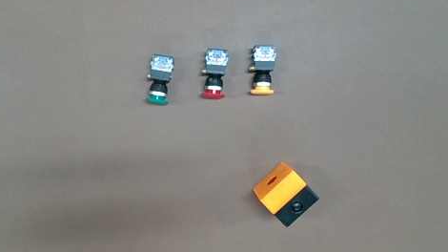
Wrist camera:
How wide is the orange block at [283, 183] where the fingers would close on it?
That'd be about 7.2 cm.

